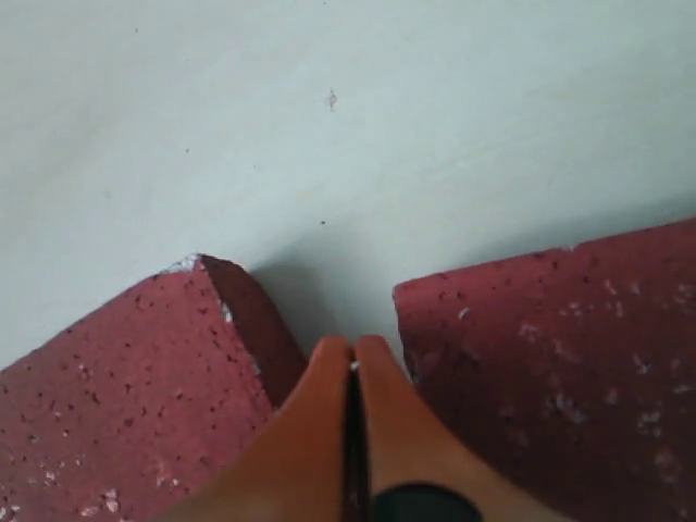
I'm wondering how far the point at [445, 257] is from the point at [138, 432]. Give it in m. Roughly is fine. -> About 0.11m.
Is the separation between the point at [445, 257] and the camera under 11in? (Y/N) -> Y
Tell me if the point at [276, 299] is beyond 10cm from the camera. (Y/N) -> Y
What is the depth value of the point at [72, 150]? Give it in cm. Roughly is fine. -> 21cm or so.
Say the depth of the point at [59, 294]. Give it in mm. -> About 204mm from the camera.
